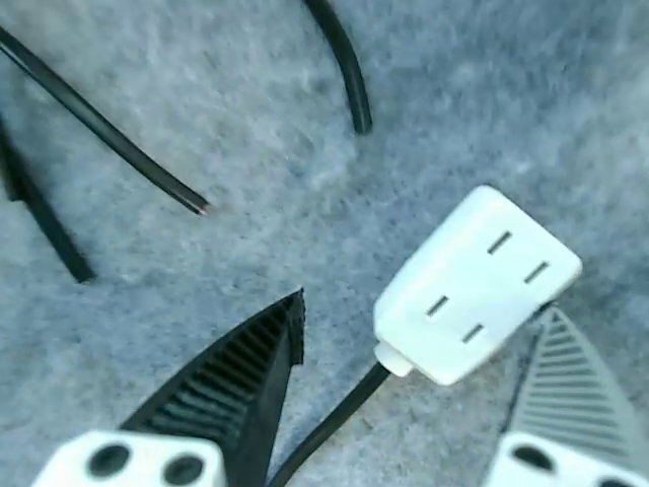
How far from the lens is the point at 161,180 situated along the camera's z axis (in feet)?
0.519

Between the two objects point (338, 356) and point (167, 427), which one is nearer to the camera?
point (167, 427)

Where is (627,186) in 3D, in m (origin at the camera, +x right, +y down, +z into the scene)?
(0.097, -0.016, 0.143)

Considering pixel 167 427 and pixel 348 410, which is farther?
pixel 348 410

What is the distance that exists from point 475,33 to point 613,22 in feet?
0.125

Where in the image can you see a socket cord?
[335,420]

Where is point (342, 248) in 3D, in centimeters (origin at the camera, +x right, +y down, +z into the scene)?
(1.0, 0.4, 16.2)

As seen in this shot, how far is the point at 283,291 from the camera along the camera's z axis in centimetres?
17.0

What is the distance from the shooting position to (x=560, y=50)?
5.36 inches

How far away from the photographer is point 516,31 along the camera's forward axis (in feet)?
0.448

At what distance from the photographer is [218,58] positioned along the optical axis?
0.151 metres

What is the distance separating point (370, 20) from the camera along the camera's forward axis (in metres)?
0.142

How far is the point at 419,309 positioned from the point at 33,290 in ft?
0.500

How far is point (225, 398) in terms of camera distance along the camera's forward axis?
0.092m

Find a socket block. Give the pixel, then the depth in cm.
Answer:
(477, 285), 14.0 cm

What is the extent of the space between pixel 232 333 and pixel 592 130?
0.399 ft

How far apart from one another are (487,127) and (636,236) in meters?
0.059

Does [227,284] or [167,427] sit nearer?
[167,427]

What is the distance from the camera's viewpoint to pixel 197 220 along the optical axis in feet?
0.552
